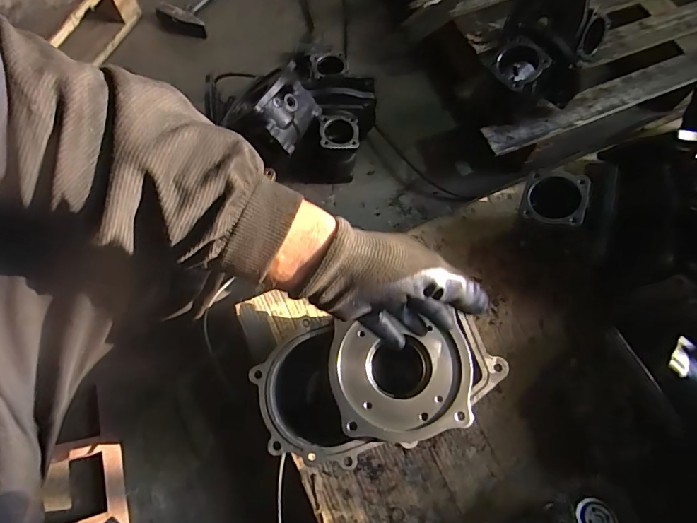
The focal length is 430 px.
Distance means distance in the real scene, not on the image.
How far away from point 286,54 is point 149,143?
0.80 m

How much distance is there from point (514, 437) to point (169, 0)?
3.786 ft

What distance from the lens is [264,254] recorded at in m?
0.29

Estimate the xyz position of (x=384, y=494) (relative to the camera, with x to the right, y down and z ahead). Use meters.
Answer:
(0.047, 0.304, 0.564)

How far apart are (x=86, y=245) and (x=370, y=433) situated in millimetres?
333

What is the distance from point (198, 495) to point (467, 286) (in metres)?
0.59

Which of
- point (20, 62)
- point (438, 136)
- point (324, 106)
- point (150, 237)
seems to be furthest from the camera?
point (438, 136)

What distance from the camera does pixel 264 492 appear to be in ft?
2.22

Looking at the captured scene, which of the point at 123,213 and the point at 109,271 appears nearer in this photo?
the point at 123,213

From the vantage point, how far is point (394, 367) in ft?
1.80

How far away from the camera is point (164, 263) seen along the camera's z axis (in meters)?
0.41

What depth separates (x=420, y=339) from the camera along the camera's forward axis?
0.49 meters

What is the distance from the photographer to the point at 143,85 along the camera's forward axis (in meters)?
0.28

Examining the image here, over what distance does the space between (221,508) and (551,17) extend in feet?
3.41

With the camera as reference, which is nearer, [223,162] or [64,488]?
[223,162]

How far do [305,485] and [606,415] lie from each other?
39.1cm

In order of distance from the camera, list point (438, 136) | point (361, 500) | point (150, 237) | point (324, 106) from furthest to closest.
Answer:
point (438, 136) > point (324, 106) > point (361, 500) > point (150, 237)

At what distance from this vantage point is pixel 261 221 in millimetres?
282

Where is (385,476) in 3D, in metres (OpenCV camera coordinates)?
(0.049, 0.284, 0.572)

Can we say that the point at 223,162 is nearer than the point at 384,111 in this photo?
Yes

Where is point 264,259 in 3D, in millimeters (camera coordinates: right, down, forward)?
(-56, -1, 290)

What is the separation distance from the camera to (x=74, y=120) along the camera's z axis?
245 mm

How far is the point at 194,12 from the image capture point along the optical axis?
100.2 cm
